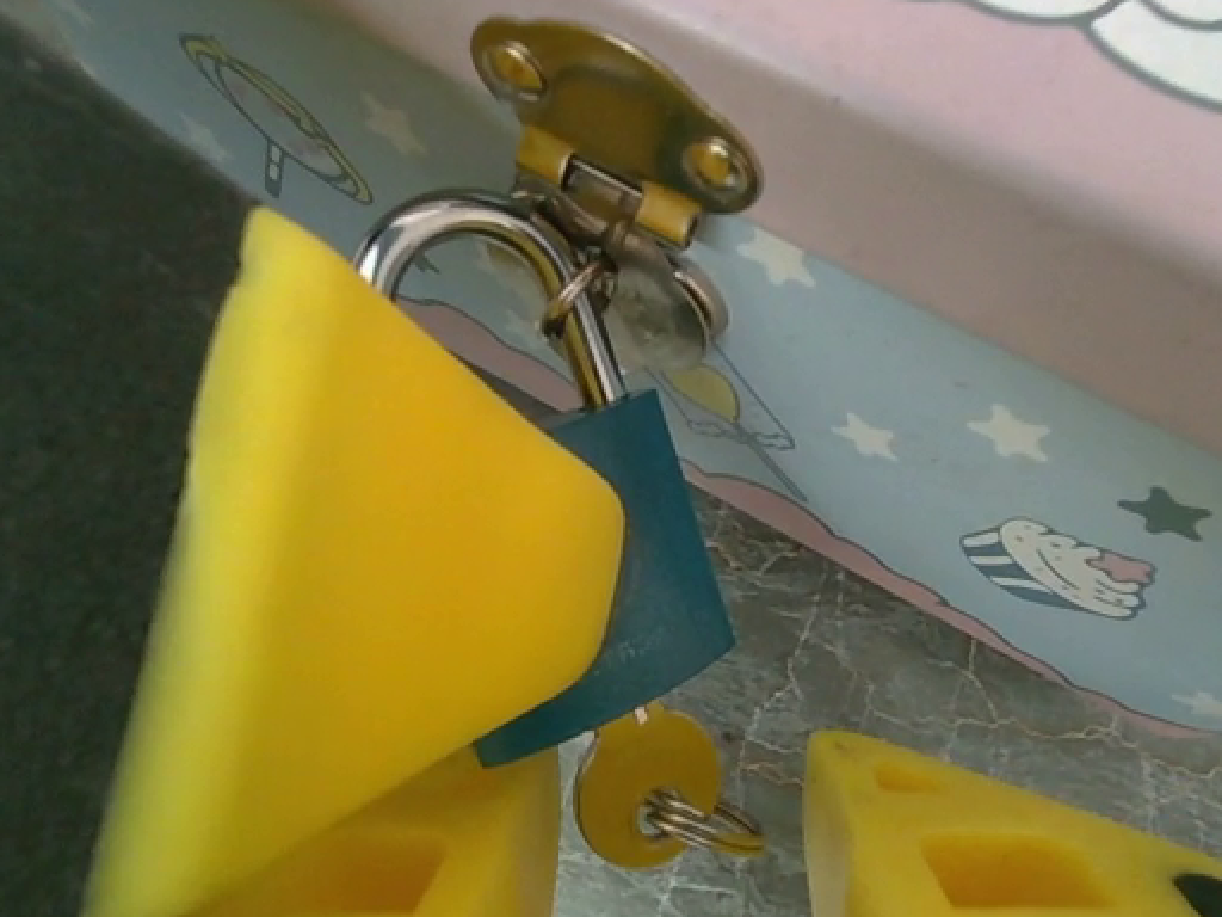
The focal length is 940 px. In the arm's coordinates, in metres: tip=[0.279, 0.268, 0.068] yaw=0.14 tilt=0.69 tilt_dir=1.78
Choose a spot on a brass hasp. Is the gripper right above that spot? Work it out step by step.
Brass hasp: pixel (614, 108)
Going straight down, the gripper lands at: (689, 769)
Offset right in the image: about -0.003 m
Offset up in the image: about 0.051 m
Image right, in the arm's axes = (cos(yaw), sin(yaw)) = (cos(0.14), sin(0.14)) = (0.990, 0.140)
Image up, in the arm's axes = (-sin(yaw), cos(yaw)) = (-0.140, 0.990)
Move = offset right * image right + offset up * image up = -0.003 * (0.990, 0.140) + 0.051 * (-0.140, 0.990) = (-0.010, 0.050) m
Goal = tip + move = (0.279, 0.268) + (-0.010, 0.050) = (0.269, 0.318) m
Length of the move = sqrt((-0.010)^2 + 0.050^2) = 0.051 m
Lined up (within 0.02 m)? 0.051 >= 0.02, so no
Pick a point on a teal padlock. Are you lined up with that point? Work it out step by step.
Teal padlock: pixel (640, 576)
Going straight down, the gripper lands at: (689, 769)
Offset right in the image: about -0.003 m
Offset up in the image: about 0.018 m
Image right, in the arm's axes = (cos(yaw), sin(yaw)) = (cos(0.14), sin(0.14)) = (0.990, 0.140)
Image up, in the arm's axes = (-sin(yaw), cos(yaw)) = (-0.140, 0.990)
Move = offset right * image right + offset up * image up = -0.003 * (0.990, 0.140) + 0.018 * (-0.140, 0.990) = (-0.005, 0.017) m
Goal = tip + move = (0.279, 0.268) + (-0.005, 0.017) = (0.274, 0.285) m
Length of the move = sqrt((-0.005)^2 + 0.017^2) = 0.018 m
Lined up (within 0.02 m)? 0.018 < 0.02, so yes
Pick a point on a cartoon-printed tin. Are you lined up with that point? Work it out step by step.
Cartoon-printed tin: pixel (1056, 149)
Going straight down, the gripper lands at: (689, 769)
Offset right in the image: about 0.025 m
Offset up in the image: about 0.041 m
Image right, in the arm's axes = (cos(yaw), sin(yaw)) = (cos(0.14), sin(0.14)) = (0.990, 0.140)
Image up, in the arm's axes = (-sin(yaw), cos(yaw)) = (-0.140, 0.990)
Move = offset right * image right + offset up * image up = 0.025 * (0.990, 0.140) + 0.041 * (-0.140, 0.990) = (0.019, 0.044) m
Goal = tip + move = (0.279, 0.268) + (0.019, 0.044) = (0.298, 0.312) m
Length of the move = sqrt(0.019^2 + 0.044^2) = 0.048 m
Lined up (within 0.02 m)? 0.048 >= 0.02, so no
